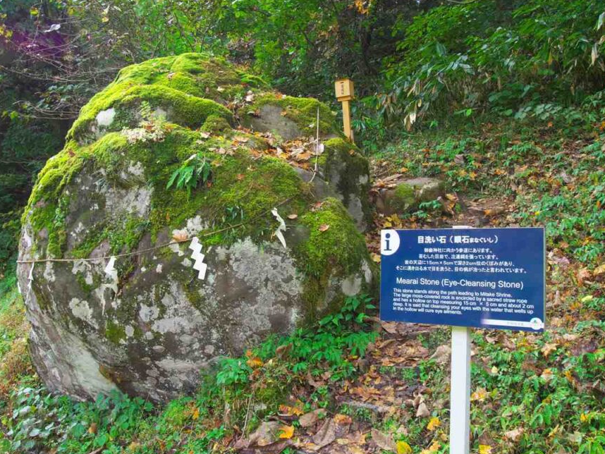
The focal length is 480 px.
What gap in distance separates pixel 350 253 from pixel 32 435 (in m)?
4.11

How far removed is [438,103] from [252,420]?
6872mm

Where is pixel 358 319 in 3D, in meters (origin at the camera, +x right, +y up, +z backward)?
(0.50, -0.83, -4.39)

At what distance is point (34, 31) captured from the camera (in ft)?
37.9

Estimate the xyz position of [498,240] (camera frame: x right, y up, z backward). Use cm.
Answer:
(108, -7, -272)

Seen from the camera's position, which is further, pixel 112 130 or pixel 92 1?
pixel 92 1

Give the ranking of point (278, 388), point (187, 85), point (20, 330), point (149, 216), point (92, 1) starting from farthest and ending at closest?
point (92, 1) → point (20, 330) → point (187, 85) → point (149, 216) → point (278, 388)

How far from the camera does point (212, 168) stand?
4.93 metres

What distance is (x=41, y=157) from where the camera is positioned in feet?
43.1

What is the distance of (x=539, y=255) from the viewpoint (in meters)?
2.60

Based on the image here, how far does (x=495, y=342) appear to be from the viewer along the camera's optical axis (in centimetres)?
405

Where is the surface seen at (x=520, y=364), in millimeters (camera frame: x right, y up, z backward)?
(1622, -1025, -3670)

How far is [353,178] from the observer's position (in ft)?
20.0

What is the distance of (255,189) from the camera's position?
15.7ft

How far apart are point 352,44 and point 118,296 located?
29.2 feet

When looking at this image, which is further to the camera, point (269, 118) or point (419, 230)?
point (269, 118)

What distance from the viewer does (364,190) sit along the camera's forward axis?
20.5 feet

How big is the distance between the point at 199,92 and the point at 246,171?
6.14 feet

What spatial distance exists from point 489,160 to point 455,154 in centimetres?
54

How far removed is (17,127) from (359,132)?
31.8ft

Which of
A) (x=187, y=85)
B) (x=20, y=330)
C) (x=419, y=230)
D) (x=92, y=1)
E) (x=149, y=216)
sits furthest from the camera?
(x=92, y=1)

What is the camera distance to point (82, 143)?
597 centimetres

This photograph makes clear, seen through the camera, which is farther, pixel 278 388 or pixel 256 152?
pixel 256 152
